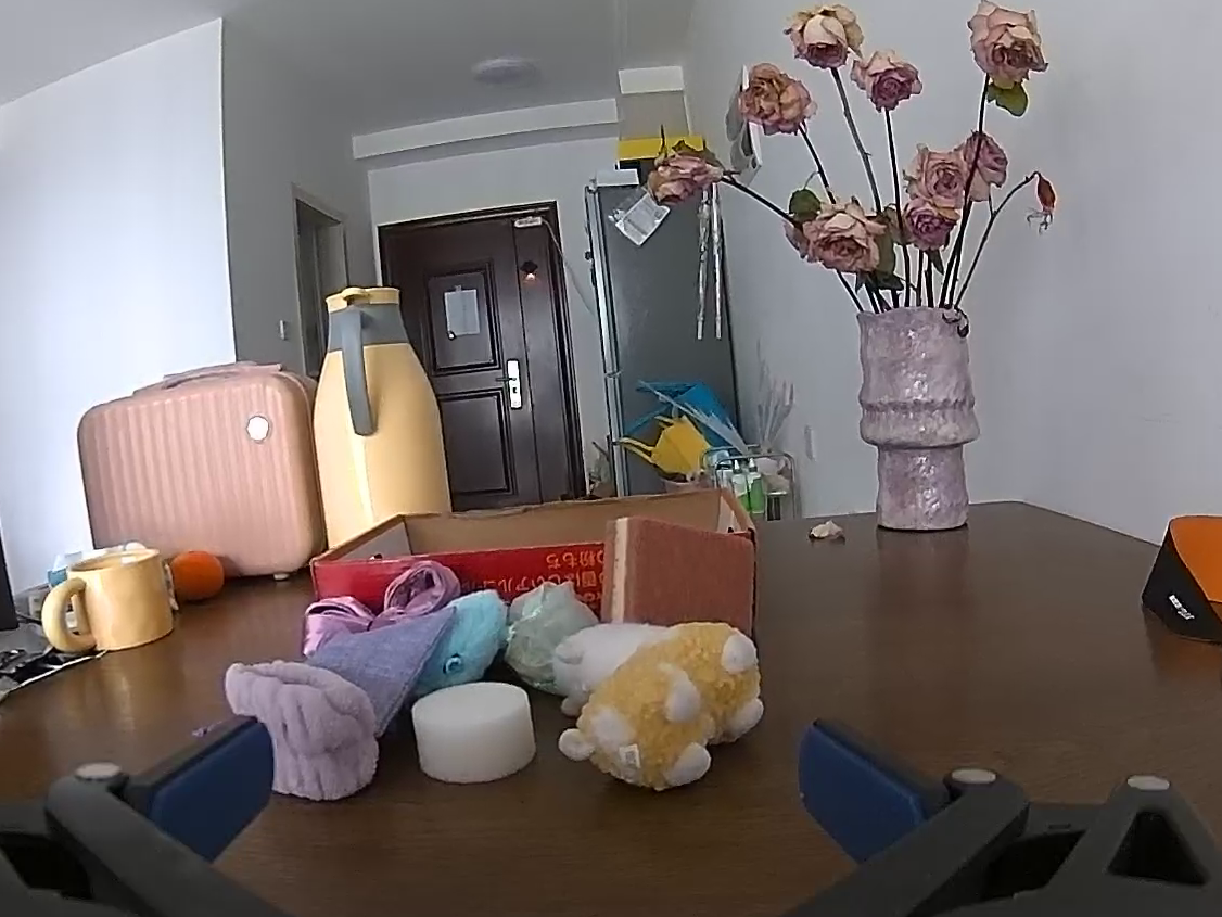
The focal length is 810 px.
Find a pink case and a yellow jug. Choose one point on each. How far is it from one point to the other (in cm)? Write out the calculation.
Pink case: pixel (202, 458), depth ≈ 87.0 cm
Yellow jug: pixel (377, 414), depth ≈ 80.6 cm
Gap in the image plane ≈ 22.4 cm
Depth gap = 87.0 − 80.6 = 6.4 cm
Straight-line distance = √(gap in the image plane² + depth gap²) = √(22.4² + 6.4²) = 23.3 cm
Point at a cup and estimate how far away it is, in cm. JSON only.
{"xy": [117, 595], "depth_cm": 65.5}
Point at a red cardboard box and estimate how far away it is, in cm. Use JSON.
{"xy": [510, 551], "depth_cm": 57.7}
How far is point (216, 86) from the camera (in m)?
2.788
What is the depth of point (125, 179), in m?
2.875
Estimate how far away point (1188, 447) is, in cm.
56.7
